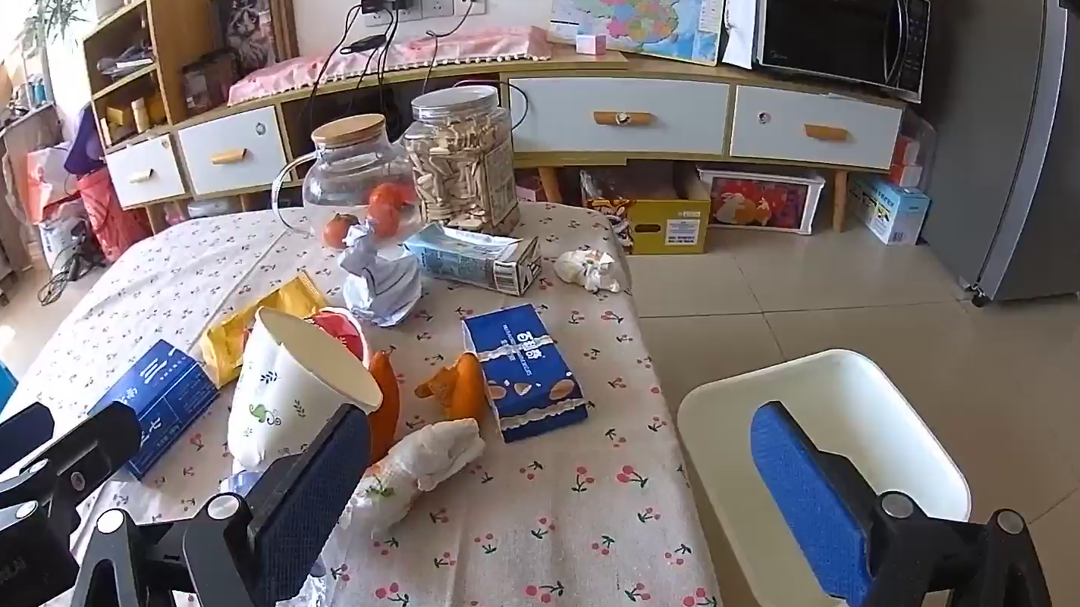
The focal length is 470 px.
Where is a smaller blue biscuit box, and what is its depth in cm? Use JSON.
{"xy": [535, 395], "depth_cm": 28.6}
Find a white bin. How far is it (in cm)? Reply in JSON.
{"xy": [852, 412], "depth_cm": 40.1}
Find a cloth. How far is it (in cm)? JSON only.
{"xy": [557, 576], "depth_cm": 20.7}
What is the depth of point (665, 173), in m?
1.222
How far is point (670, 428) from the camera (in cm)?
29.3
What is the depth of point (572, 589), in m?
0.201
